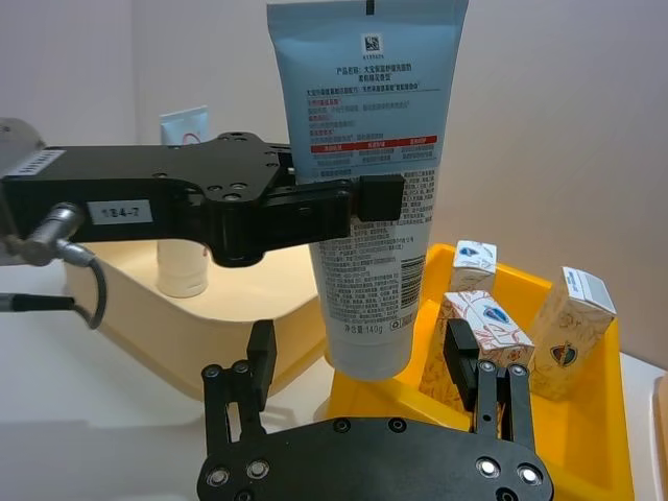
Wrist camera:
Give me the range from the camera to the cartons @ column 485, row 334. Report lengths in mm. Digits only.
250

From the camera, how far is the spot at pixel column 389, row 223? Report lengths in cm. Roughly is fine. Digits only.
17

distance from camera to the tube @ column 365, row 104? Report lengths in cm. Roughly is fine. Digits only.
16

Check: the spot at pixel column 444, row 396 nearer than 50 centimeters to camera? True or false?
true

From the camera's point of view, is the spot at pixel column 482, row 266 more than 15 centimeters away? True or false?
true

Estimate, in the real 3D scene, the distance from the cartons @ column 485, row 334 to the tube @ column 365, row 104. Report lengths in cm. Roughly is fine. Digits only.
16

